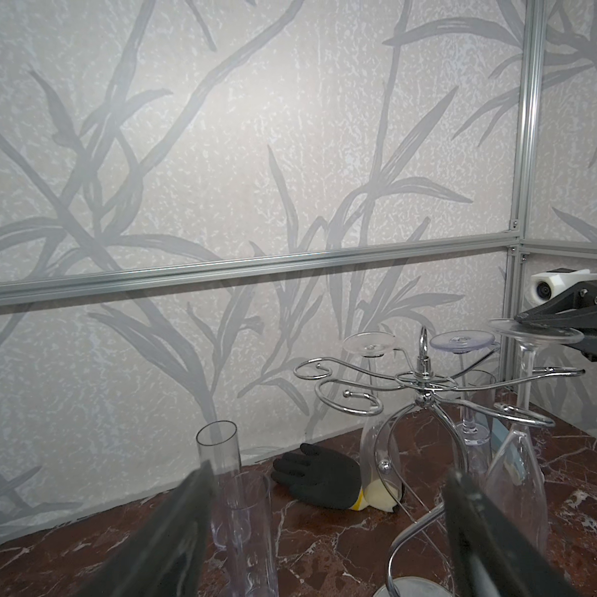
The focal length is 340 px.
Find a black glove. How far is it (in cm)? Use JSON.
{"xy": [320, 477], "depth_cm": 60.6}
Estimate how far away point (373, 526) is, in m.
0.55
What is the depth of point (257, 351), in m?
0.71
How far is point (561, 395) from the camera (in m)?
0.85
